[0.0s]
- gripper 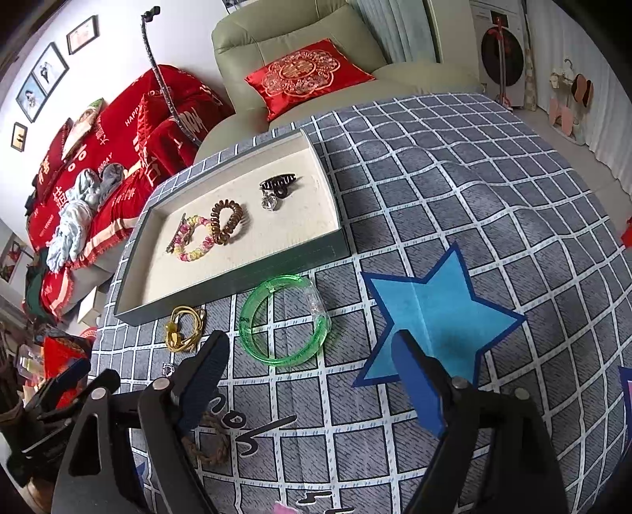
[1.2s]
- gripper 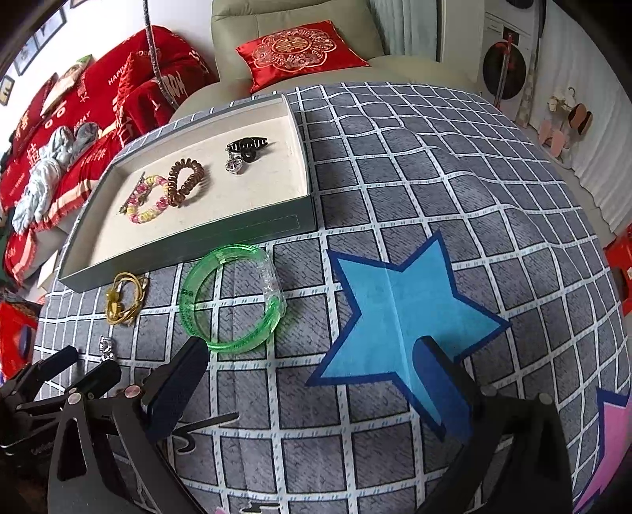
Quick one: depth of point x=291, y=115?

around 0.219 m

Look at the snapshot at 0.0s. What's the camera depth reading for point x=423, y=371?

around 0.078 m

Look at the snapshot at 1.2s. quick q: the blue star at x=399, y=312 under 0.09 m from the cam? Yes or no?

no

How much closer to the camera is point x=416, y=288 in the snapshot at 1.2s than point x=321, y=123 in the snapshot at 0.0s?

0.215 m

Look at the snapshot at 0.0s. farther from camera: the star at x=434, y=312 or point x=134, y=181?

point x=134, y=181

